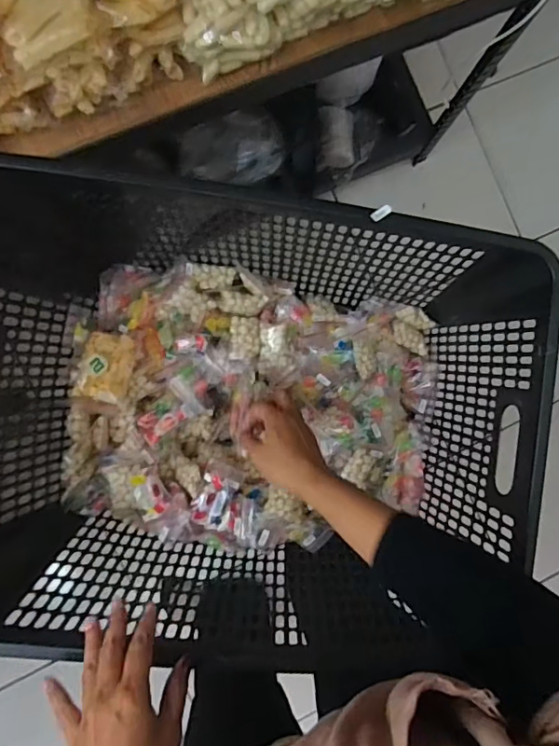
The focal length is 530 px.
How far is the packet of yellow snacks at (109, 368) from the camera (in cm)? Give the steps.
Edges: (115, 333), (97, 402)
True span ≈ 8.6 cm
Apparent span = √((115 − 97)² + (402 − 333)²) = 71 px
Depth = focal length × true span ÷ apparent span = 530 × 8.6 ÷ 71 = 64.2 cm
